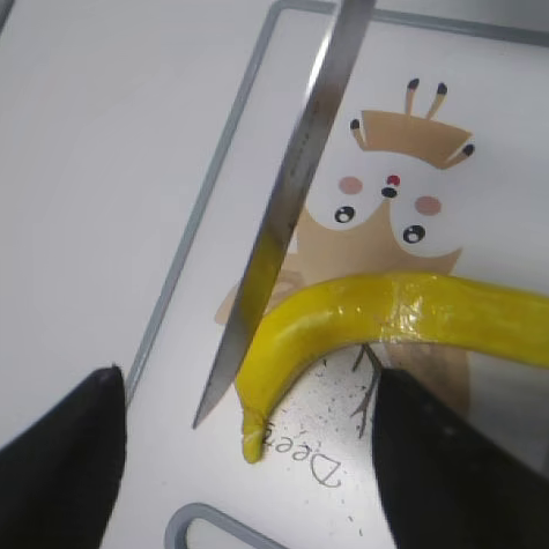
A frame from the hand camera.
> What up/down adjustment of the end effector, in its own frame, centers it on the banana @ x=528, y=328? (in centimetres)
4.2 down
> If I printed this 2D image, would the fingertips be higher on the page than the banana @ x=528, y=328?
no
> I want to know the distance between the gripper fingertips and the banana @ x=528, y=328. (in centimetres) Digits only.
17.9
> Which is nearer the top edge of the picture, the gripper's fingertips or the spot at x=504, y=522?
the gripper's fingertips
